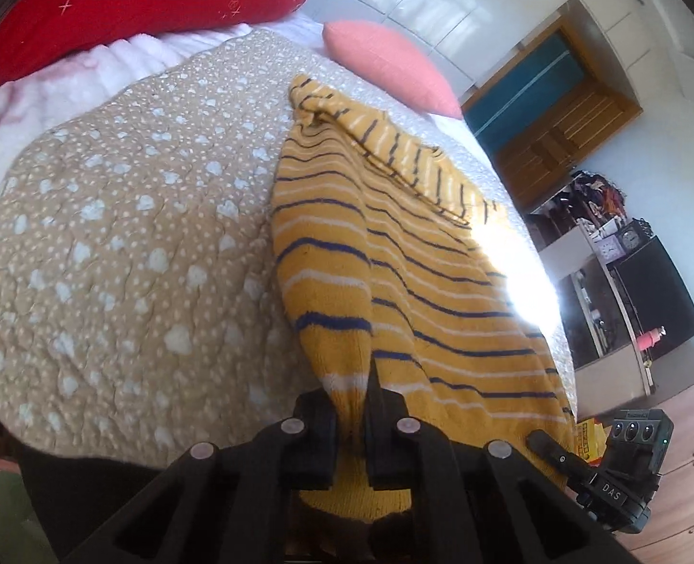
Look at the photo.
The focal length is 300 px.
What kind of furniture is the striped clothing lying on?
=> A bed
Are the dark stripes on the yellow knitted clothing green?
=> No, the dark stripes are navy blue.
distance camera the spot at pixel (282, 411)
(Unit: m)
=> 0.151 m.
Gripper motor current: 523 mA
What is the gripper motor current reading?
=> 523 mA
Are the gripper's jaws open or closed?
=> Closed on the fabric
how far away is the sweater at pixel (401, 267) from the camera in this shot
(Unit: m)
=> 0.240 m.
Give me the direct distance from the sweater at pixel (401, 267) to the bedspread at pixel (113, 237). (Unit: m)
=> 0.213 m.
